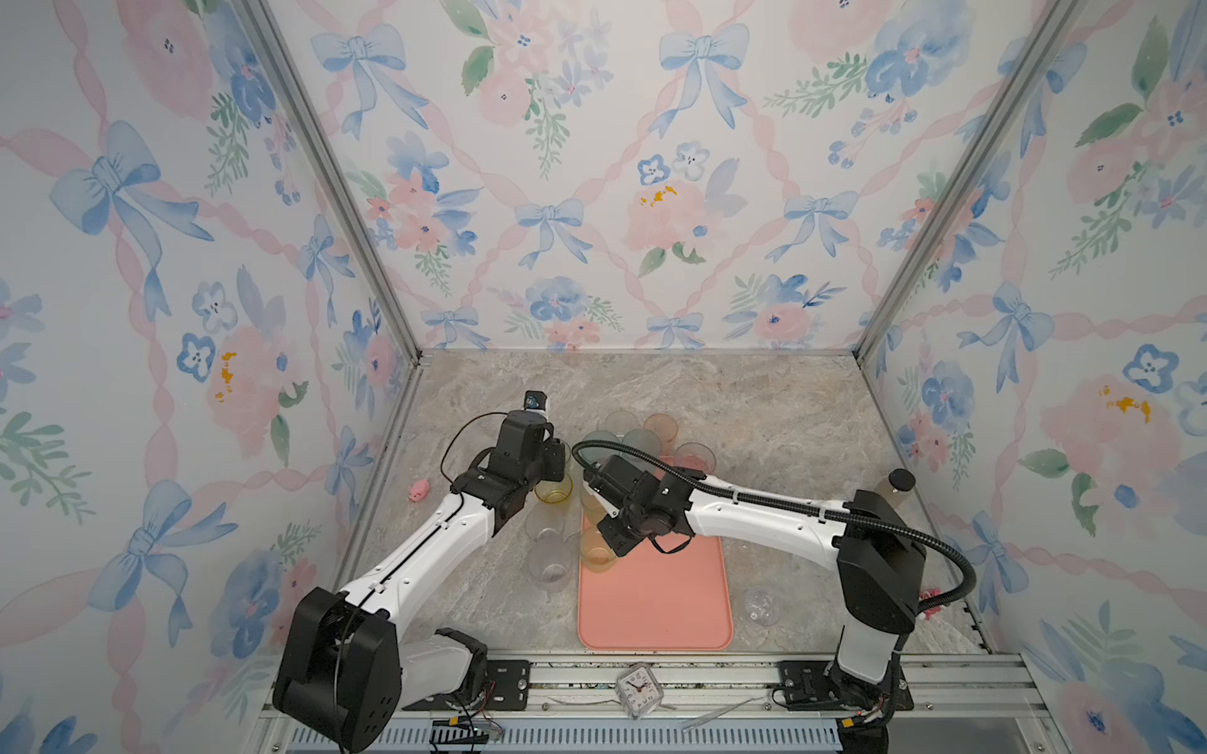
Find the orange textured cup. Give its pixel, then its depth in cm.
(661, 425), 103.7 cm
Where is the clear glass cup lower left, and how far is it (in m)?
(550, 562), 0.886 m
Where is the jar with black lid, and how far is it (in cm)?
(902, 479), 89.8 cm
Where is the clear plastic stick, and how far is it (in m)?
(750, 700), 0.747 m
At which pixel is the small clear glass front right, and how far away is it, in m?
(762, 608), 0.822 m
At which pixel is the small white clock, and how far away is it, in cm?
(639, 687), 73.6 cm
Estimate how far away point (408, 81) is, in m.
0.810
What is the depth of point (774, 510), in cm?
52.3
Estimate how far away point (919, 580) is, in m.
0.488
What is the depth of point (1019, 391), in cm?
80.1
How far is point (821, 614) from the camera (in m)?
0.834
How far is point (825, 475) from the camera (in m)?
1.015
